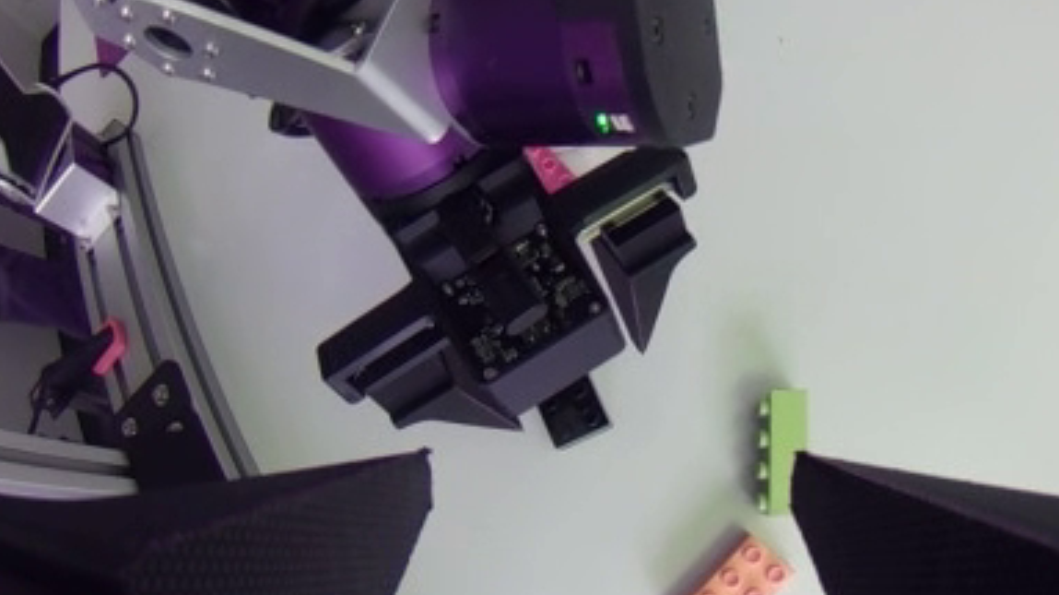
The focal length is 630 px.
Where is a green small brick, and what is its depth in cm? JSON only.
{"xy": [789, 402], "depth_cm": 30.1}
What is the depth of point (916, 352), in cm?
33.0
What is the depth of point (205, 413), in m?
0.332
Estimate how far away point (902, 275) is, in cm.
34.3
